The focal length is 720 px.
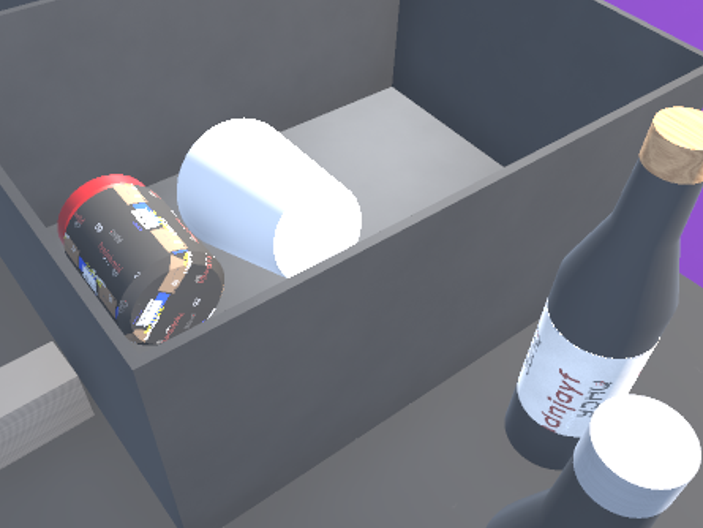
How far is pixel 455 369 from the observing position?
0.488 metres

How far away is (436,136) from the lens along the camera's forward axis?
26.75 inches

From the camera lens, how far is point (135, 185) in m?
0.502

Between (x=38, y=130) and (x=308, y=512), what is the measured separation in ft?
1.079

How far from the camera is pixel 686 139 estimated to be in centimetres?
29.5

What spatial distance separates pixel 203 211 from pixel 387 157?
241 mm

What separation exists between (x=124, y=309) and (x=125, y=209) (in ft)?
0.229

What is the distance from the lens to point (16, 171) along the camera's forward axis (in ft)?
1.744

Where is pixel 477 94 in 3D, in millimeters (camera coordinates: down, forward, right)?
(-146, 641, 109)

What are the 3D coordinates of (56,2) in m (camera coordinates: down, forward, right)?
(-0.167, 0.482, -0.190)

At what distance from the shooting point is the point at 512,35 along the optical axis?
0.583 metres

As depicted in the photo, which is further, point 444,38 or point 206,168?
point 444,38

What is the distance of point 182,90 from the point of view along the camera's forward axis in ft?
1.910

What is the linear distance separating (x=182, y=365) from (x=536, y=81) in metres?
0.402

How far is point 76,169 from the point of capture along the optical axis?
22.14 inches

